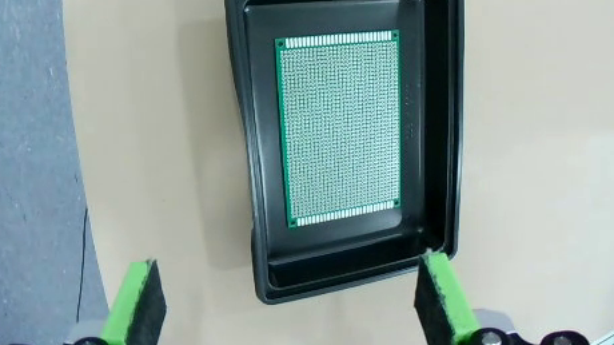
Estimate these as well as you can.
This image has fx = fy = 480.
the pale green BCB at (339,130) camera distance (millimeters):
296
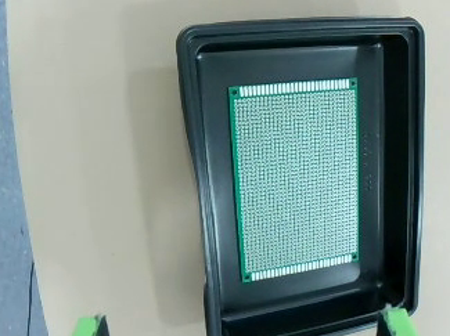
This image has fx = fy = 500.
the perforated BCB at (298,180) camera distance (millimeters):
296
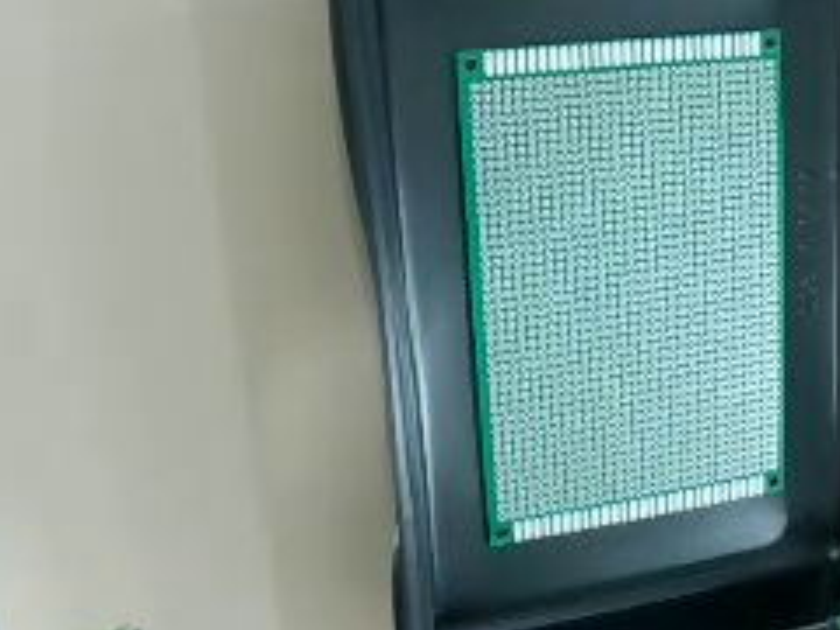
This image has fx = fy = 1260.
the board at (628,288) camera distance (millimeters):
296
